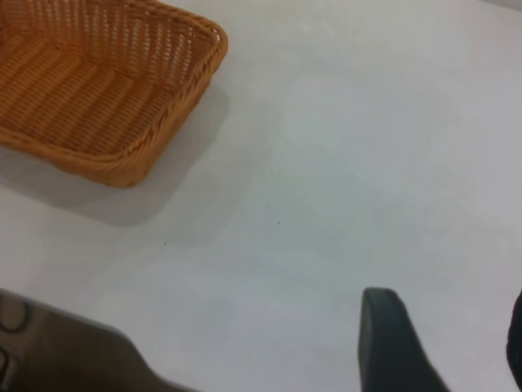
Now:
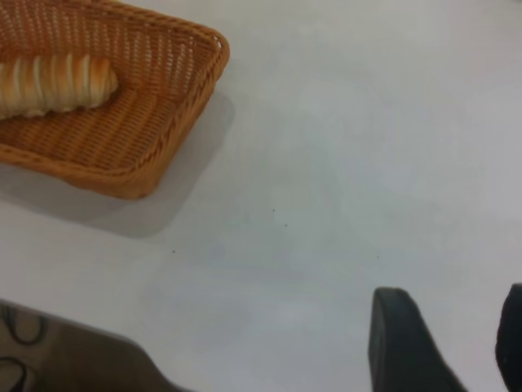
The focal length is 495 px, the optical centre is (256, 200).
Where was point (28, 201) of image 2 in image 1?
[16, 183]
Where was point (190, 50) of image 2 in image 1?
[189, 41]
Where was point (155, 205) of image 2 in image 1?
[144, 195]
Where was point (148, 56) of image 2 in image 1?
[146, 45]
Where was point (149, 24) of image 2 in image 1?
[149, 13]
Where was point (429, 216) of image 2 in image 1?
[419, 223]
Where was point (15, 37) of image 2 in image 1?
[14, 19]
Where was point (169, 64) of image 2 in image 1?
[167, 54]
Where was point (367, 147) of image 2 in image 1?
[361, 150]
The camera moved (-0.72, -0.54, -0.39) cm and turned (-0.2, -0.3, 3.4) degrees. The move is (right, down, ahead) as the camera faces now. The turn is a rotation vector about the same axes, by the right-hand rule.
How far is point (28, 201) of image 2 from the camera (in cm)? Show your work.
Match in image 1: (16, 183)
Lens distortion: small
Without the rotation = (16, 183) rotated by (0.2, 0.3, -3.4) degrees = (19, 195)
Disparity in x = 19 − 28 = -9 px, too small to triangulate
Depth by eye ≈ 47.7 cm
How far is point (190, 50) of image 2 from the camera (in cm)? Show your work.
Match in image 1: (189, 41)
Lens distortion: small
Without the rotation = (189, 41) rotated by (0.2, 0.3, -3.4) degrees = (182, 43)
Disparity in x = 182 − 190 = -8 px, too small to triangulate
Depth by eye ≈ 49.1 cm
